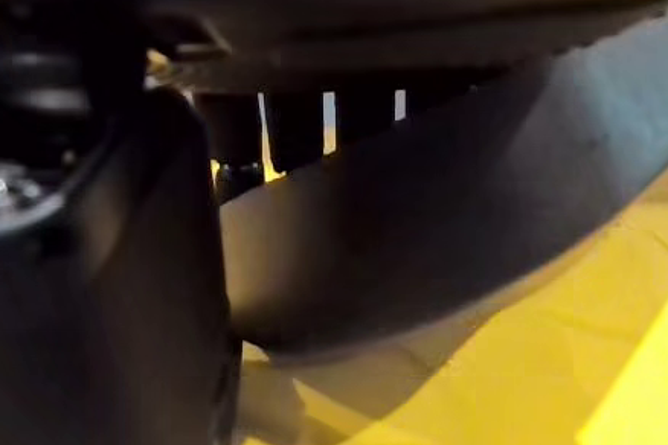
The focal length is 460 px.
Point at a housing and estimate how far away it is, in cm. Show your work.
Pixel: (464, 204)
Opposite edges: (445, 105), (521, 277)
Span in the image = sqrt((521 - 445)**2 + (277 - 105)**2) = 188 px
Real span ~ 3.0 cm
Depth = focal length * real span / span in the image = 460 * 3.0 / 188 = 7.3 cm
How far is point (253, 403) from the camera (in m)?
0.115
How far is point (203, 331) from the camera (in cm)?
6.2
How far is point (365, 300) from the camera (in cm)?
7.8
